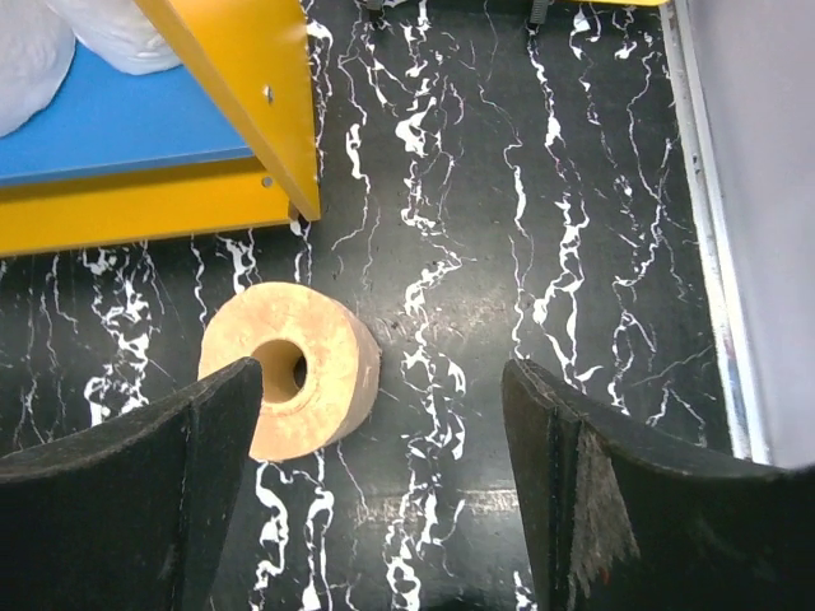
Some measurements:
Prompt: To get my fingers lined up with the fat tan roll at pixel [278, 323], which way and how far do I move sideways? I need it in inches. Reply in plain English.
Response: For the fat tan roll at pixel [278, 323]: 2.9 inches to the left.

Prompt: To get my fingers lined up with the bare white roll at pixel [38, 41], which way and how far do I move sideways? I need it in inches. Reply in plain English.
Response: For the bare white roll at pixel [38, 41]: 8.0 inches to the left.

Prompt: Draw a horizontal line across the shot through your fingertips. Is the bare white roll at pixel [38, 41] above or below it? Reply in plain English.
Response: In the shot, the bare white roll at pixel [38, 41] is above the fingertips.

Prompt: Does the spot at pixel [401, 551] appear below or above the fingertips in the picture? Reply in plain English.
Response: The spot at pixel [401, 551] appears below the fingertips in the picture.

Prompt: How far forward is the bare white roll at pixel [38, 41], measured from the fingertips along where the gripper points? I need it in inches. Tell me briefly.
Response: Something like 8.8 inches.

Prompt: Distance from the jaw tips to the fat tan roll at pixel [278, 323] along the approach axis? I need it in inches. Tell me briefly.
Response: Around 4.6 inches forward.

